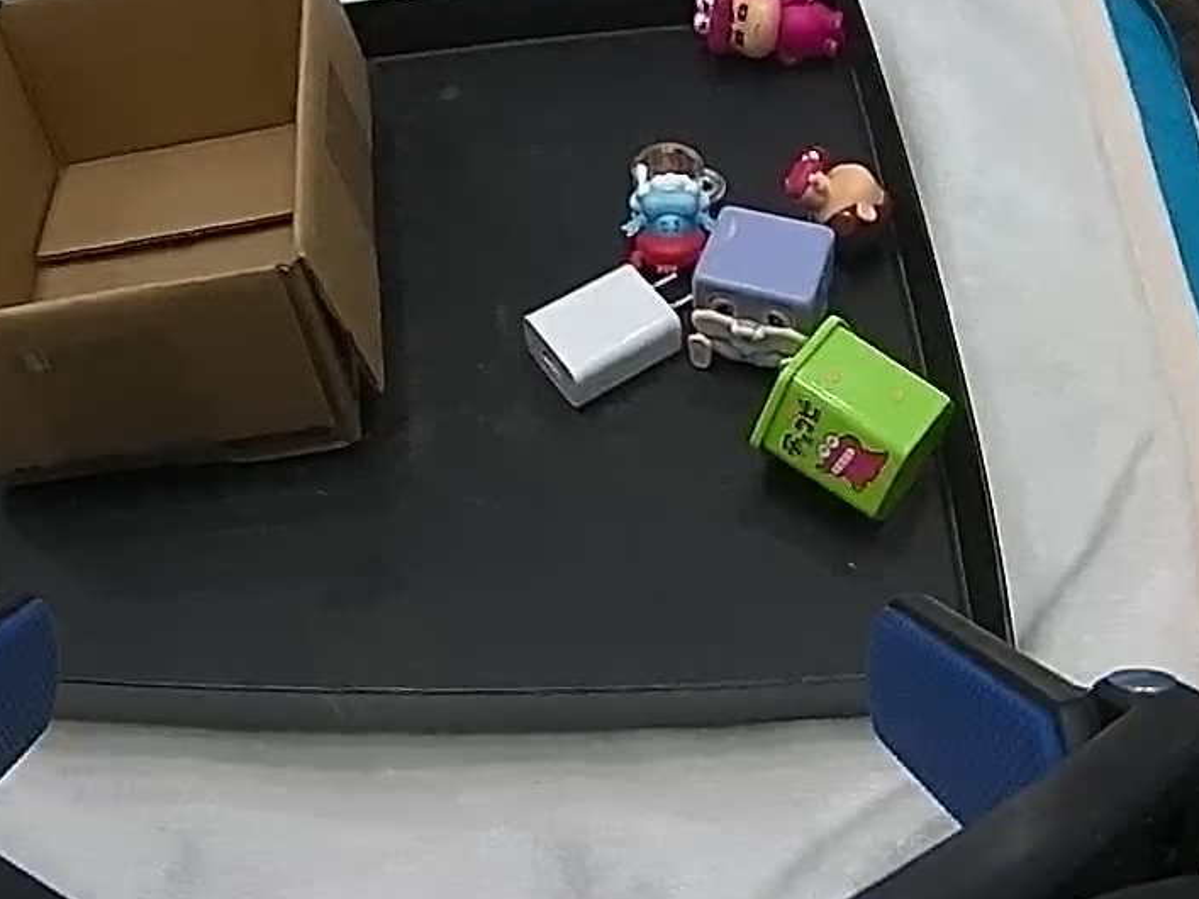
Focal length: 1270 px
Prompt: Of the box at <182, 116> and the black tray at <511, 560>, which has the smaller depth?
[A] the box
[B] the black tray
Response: B

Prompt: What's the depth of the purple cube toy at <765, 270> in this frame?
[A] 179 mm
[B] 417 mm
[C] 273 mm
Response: B

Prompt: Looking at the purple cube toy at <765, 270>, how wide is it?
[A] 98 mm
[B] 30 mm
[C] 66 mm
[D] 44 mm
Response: D

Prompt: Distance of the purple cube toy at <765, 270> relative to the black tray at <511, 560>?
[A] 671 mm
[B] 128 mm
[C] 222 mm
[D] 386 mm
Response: B

